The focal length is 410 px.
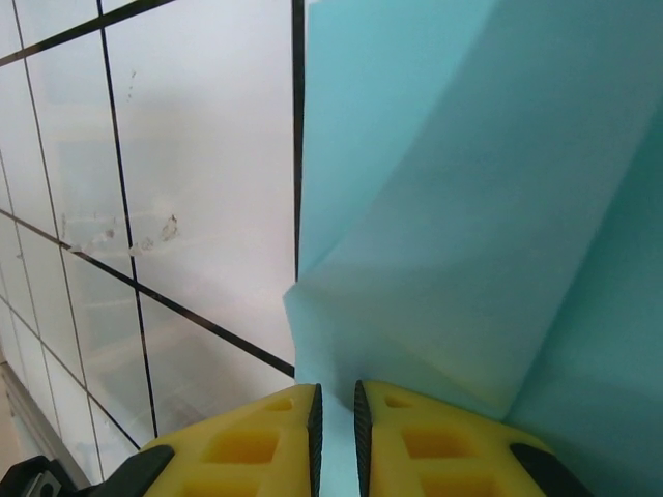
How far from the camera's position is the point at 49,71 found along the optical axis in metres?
0.189

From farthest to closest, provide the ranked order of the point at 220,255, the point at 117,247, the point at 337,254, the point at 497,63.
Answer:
1. the point at 117,247
2. the point at 220,255
3. the point at 337,254
4. the point at 497,63

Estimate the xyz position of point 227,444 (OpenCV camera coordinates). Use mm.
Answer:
(-18, 33, 70)

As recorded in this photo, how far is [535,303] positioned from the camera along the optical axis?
66 millimetres

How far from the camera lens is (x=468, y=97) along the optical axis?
0.066m

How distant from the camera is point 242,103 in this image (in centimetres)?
10.3

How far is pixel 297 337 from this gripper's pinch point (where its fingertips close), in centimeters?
2.2

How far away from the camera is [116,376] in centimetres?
21.7

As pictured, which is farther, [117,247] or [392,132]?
[117,247]

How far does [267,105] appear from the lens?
97 mm

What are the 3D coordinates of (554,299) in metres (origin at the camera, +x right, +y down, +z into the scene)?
(0.035, 0.007, 0.064)

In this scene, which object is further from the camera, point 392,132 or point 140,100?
point 140,100

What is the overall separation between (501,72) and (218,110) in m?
0.075

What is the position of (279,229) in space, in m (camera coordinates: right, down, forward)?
(-0.013, -0.006, 0.104)

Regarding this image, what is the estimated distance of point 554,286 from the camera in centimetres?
6.3

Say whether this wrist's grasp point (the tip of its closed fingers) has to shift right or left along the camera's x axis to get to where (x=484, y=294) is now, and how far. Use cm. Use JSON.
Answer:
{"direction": "right", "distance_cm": 2.5}

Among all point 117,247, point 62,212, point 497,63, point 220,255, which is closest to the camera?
point 497,63

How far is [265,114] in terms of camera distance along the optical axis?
0.321 ft

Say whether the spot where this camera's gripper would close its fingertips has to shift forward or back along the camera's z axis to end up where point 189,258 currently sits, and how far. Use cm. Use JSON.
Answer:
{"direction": "forward", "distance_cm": 4.4}

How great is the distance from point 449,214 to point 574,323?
0.086ft

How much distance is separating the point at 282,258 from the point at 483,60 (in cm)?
6.4

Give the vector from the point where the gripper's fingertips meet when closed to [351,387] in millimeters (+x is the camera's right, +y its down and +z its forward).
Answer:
(3, -2, 5)

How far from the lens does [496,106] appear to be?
63mm

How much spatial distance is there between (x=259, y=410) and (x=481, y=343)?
42 mm

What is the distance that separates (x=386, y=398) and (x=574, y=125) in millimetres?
57

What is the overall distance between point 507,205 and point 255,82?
0.216 ft

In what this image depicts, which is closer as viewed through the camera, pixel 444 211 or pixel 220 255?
pixel 444 211
